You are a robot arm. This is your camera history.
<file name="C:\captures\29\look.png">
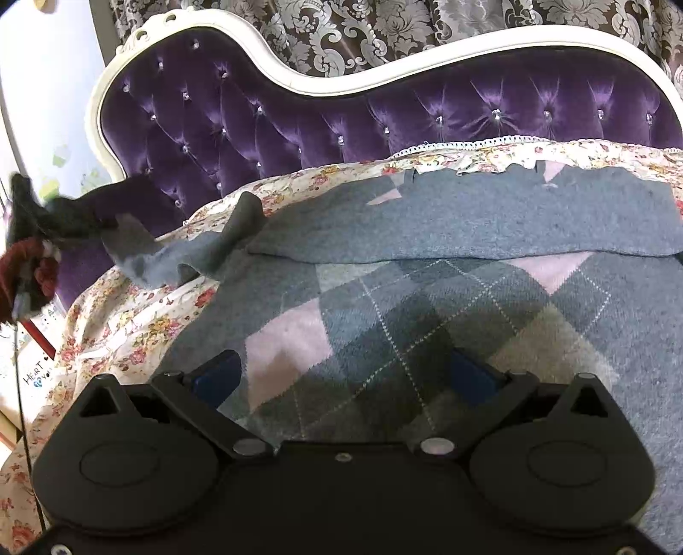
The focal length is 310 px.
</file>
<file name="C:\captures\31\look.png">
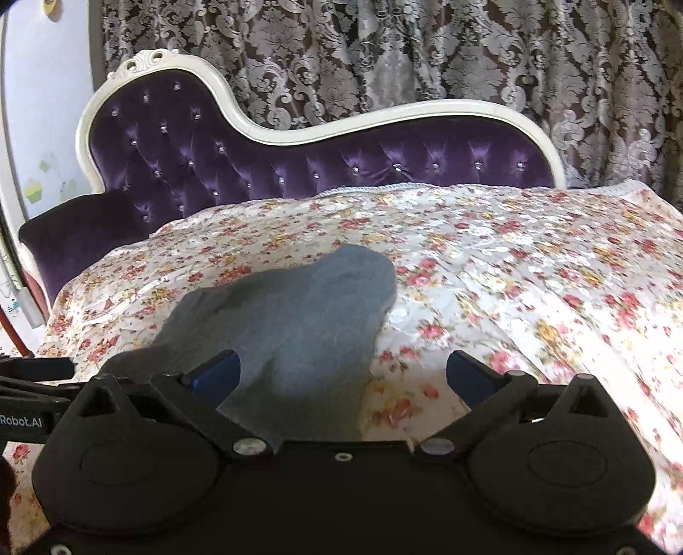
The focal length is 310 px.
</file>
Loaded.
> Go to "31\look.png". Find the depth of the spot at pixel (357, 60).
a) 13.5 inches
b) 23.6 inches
b) 23.6 inches
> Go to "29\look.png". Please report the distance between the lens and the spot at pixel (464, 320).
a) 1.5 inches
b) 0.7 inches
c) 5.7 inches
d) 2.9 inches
c) 5.7 inches
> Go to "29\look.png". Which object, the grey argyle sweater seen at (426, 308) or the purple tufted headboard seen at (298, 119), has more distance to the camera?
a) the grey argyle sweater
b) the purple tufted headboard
b) the purple tufted headboard
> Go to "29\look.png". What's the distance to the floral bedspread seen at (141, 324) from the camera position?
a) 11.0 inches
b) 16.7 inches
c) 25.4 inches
a) 11.0 inches
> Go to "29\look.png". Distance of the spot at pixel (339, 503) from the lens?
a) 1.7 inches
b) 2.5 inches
a) 1.7 inches
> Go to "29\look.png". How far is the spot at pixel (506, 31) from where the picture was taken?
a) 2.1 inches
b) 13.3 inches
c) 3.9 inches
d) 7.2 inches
b) 13.3 inches
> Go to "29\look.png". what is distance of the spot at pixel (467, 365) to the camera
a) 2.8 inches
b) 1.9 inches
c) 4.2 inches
c) 4.2 inches
